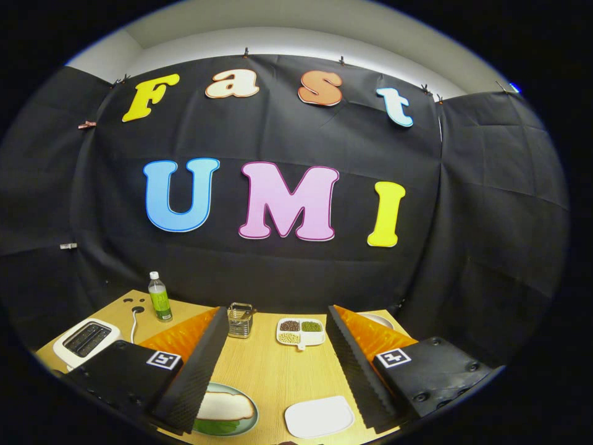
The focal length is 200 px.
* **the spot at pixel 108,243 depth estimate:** 645 millimeters.
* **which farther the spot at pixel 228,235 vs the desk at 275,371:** The spot at pixel 228,235.
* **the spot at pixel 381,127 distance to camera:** 743 millimeters.
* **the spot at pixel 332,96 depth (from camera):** 700 millimeters.
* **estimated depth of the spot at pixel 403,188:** 786 millimeters.
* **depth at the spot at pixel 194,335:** 90 millimeters.
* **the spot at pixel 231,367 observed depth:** 374 millimeters.
